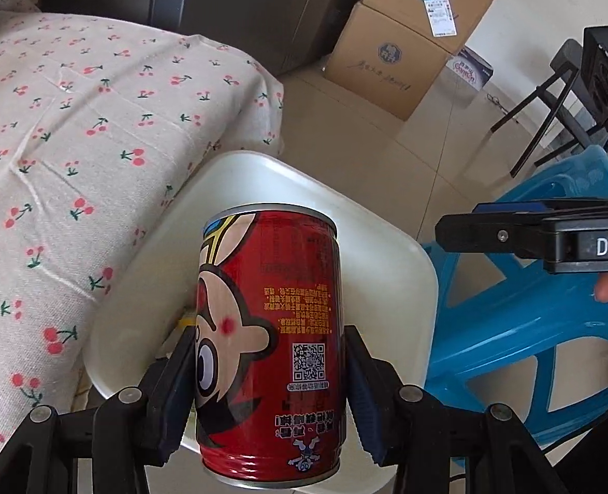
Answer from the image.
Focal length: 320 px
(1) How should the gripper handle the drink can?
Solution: Hold it firmly around its sides, but without squeezing hard enough to dent the thin metal.
(2) camera distance: the red cartoon can at (270, 343) less than pixel (223, 167)? Yes or no?
Solution: Yes.
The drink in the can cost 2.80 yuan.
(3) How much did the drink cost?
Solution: The drink cost 2.80 yuan.
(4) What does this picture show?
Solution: A black gripper holds an upside-down red can with a cartoon face over a white bin, next to a surface covered in cherry-print cloth.
(5) Who is nearer to the camera, pixel (374, 160) or pixel (244, 68)?
Solution: Pixel (244, 68).
(6) Need depth of the white bin at (391, 235) from the camera.
Solution: 27.2 centimetres.
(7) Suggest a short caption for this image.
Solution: Gripper holding a can above a bin
